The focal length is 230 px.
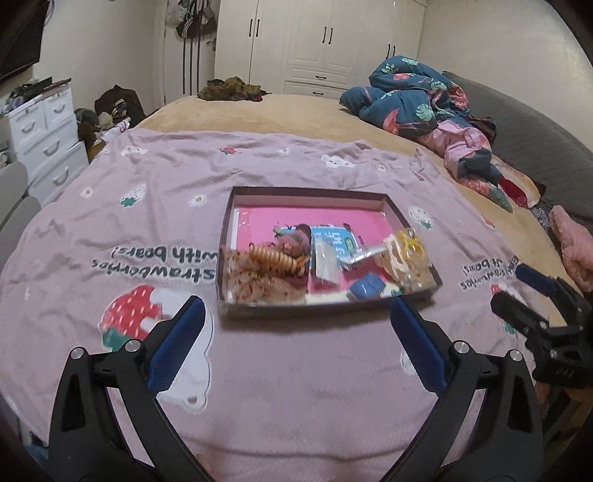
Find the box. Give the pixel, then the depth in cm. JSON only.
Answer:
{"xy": [315, 193], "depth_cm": 41.3}

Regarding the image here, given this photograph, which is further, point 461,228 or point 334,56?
point 334,56

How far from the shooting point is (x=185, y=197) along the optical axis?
38.4 centimetres

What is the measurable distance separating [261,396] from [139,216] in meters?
0.337

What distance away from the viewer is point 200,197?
1.286 feet

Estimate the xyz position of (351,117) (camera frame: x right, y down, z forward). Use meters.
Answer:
(0.319, -0.682, 1.155)

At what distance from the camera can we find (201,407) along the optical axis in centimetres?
15.9

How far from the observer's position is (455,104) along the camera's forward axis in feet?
3.100

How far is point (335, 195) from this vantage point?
0.422m

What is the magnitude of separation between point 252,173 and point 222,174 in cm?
6.2

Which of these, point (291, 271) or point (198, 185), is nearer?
point (291, 271)

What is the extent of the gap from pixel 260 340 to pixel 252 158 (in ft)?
1.373

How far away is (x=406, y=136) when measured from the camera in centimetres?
101.3

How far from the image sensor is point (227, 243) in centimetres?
31.0

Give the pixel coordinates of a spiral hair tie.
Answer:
[274, 260]

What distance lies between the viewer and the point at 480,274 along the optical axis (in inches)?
13.58

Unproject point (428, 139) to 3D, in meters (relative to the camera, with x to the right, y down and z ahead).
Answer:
(0.665, -0.485, 0.935)

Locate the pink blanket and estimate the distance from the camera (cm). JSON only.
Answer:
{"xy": [111, 223], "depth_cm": 30.4}

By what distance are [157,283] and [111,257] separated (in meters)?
0.101

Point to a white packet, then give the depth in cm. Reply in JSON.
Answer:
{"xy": [326, 263], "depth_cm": 30.8}

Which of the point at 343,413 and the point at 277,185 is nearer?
the point at 343,413

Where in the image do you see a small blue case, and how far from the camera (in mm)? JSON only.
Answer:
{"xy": [367, 287], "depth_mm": 274}
